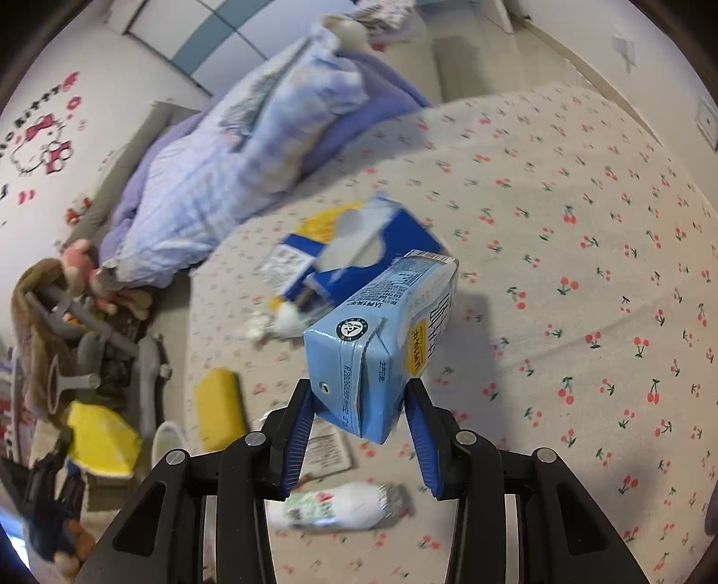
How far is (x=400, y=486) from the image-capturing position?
0.577 feet

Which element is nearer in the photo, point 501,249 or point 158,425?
point 501,249

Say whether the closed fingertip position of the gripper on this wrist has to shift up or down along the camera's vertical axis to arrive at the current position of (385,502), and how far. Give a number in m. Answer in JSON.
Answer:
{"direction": "down", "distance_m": 0.085}

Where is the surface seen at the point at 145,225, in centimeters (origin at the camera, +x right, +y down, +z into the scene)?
(-71.1, -29.7, 66.9)

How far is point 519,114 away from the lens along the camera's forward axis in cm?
21.9

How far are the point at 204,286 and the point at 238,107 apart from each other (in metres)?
0.32

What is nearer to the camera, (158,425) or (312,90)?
(312,90)

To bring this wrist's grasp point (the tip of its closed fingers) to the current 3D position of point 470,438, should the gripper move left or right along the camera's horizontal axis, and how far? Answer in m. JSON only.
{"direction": "right", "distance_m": 0.032}

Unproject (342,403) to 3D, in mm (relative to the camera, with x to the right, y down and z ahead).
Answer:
(-7, 33, 103)

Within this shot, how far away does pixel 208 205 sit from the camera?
1.515 ft

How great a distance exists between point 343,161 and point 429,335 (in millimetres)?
298

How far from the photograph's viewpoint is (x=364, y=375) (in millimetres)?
94

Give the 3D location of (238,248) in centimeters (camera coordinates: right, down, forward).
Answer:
(-19.3, -10.7, 39.9)

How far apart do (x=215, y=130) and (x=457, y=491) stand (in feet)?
2.13

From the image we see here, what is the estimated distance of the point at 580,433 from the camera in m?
0.13

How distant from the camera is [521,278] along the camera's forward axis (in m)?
0.18

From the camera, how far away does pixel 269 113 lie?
0.25 metres

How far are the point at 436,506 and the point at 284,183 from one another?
1.332ft

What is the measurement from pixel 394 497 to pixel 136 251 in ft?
3.78

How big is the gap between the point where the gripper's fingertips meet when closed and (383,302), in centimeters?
4.7

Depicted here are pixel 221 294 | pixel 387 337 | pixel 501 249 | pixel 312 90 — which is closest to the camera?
pixel 387 337

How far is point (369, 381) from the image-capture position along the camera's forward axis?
0.09 meters

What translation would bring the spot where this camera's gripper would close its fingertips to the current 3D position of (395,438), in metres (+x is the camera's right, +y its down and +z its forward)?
(0.024, 0.054, 0.062)

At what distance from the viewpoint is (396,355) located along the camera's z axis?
3.57 inches

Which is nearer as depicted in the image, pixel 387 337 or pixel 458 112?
pixel 387 337

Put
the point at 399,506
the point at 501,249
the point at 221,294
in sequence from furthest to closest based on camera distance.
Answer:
the point at 221,294 → the point at 501,249 → the point at 399,506

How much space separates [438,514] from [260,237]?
393 millimetres
